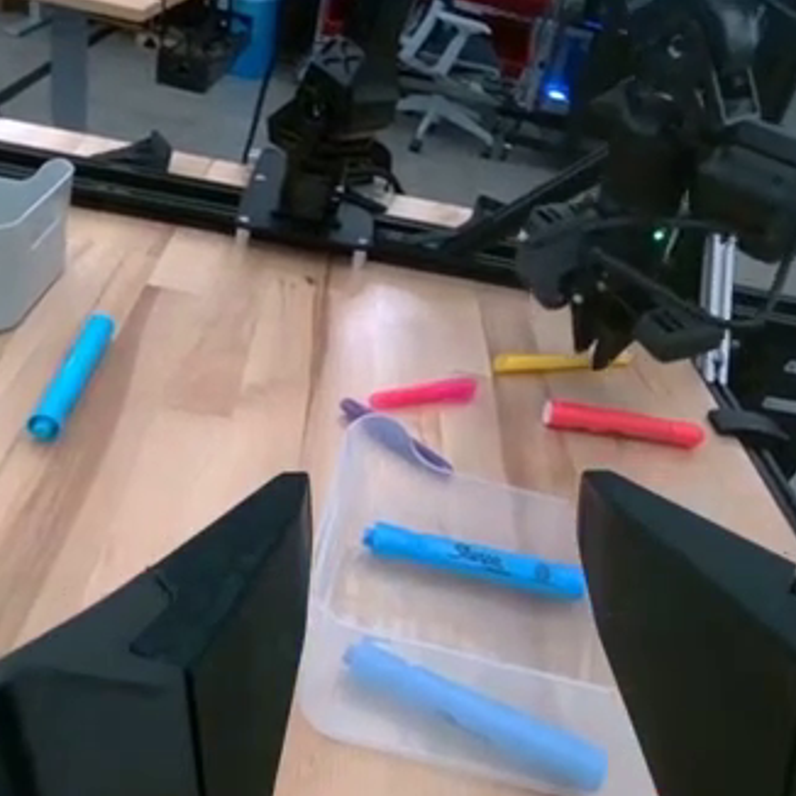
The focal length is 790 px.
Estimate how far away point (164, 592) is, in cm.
7.0
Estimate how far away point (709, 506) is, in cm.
54.3
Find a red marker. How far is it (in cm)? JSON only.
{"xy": [565, 416], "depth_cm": 57.7}
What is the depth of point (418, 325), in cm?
67.1
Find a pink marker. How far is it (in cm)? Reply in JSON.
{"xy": [452, 391], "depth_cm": 58.7}
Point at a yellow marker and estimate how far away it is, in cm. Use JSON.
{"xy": [511, 365], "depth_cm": 63.8}
